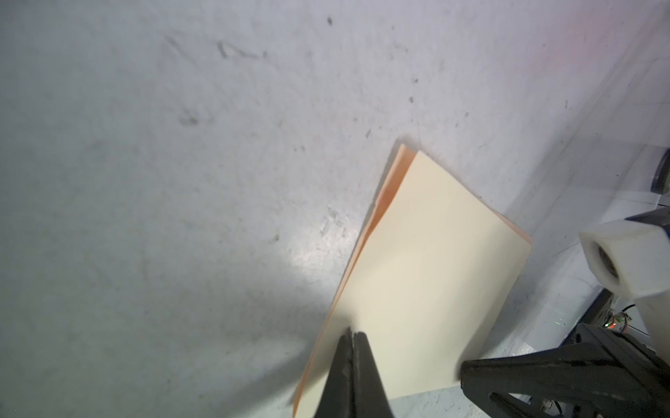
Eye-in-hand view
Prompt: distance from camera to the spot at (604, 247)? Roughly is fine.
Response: 129 mm

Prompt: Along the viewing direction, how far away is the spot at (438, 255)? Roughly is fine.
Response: 101 mm

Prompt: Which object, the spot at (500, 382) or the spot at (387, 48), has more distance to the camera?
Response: the spot at (500, 382)

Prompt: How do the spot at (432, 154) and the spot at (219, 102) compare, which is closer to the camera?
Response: the spot at (219, 102)

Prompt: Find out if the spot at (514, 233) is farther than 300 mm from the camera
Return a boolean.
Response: false

